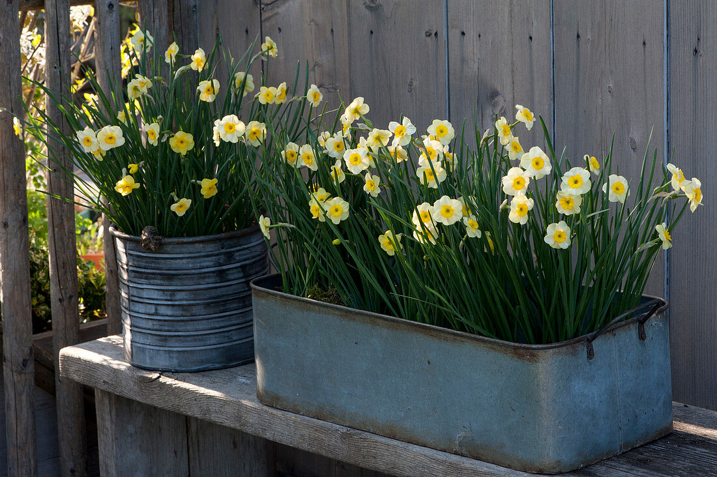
Question: Can u tell how long the galvanized metal planter at (467, 382) is
Tell me briefly.
Answer: Around 0.50 m long.

Question: What depth does the camera see the galvanized metal planter at (467, 382) at? Answer in a sentence.
Answer: It's 1.33 m away.

